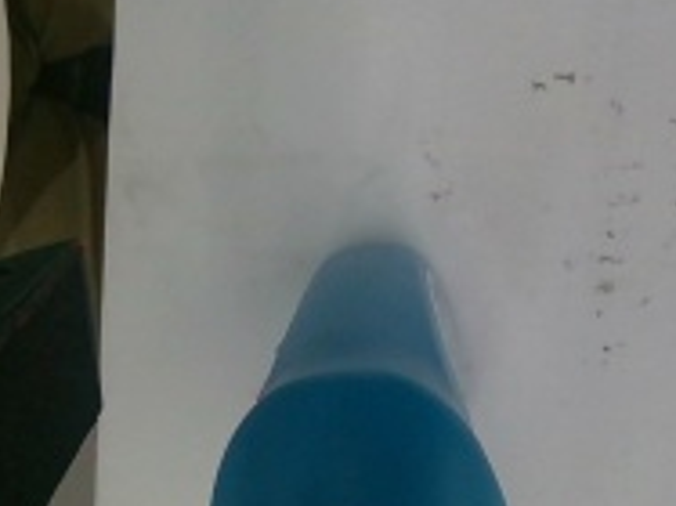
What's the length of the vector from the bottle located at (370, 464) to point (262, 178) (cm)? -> 17.7 centimetres.
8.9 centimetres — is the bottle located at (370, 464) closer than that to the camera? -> Nope.
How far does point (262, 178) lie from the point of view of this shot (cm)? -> 28.7 centimetres.
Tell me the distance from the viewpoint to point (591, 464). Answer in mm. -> 291 millimetres.
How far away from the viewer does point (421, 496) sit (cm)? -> 12.3 centimetres.
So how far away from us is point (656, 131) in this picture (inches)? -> 10.8 inches.
